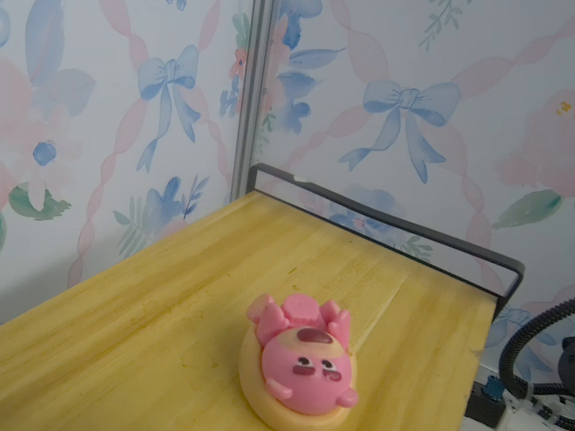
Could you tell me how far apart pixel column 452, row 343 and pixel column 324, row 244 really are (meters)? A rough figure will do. Roughly 0.10 m
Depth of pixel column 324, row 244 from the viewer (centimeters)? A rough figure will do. Roughly 29 cm
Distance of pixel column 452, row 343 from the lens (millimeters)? Roughly 230 mm
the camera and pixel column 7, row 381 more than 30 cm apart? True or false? False
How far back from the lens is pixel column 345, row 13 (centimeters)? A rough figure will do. Roughly 70 cm
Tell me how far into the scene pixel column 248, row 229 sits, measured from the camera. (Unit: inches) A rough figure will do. Roughly 11 in
